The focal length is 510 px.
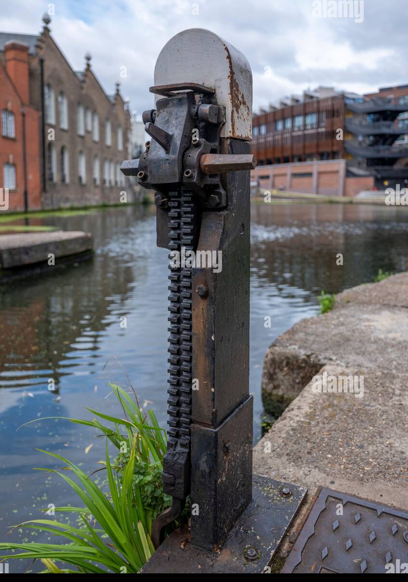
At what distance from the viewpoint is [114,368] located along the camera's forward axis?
19.9 ft

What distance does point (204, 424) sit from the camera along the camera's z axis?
216cm

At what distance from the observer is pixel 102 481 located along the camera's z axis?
12.9 feet

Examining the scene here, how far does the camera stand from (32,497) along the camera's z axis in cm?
368

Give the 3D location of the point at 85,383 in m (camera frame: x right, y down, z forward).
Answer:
(-1.33, 1.03, 5.76)

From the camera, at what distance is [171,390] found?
2199 mm

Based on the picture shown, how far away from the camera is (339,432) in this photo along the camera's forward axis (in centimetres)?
325

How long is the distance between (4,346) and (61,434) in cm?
287

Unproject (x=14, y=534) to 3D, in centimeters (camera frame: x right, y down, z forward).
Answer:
(-122, 156, 331)

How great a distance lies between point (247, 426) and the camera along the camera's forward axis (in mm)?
2452

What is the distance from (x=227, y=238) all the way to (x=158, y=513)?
1386 millimetres

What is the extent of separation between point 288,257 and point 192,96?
13346 mm

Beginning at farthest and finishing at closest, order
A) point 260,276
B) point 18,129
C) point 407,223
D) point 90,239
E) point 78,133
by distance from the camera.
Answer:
point 78,133 > point 18,129 > point 407,223 > point 90,239 > point 260,276

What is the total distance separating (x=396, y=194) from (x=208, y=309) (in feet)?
184

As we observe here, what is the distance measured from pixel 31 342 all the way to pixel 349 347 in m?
4.50

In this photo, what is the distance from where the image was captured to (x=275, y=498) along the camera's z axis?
256 cm

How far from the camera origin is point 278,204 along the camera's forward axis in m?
52.4

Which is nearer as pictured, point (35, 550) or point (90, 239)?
point (35, 550)

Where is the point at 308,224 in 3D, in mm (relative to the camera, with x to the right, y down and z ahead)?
(5311, -3396, 26185)

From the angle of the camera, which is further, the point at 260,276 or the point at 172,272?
the point at 260,276

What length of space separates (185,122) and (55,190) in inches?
1672
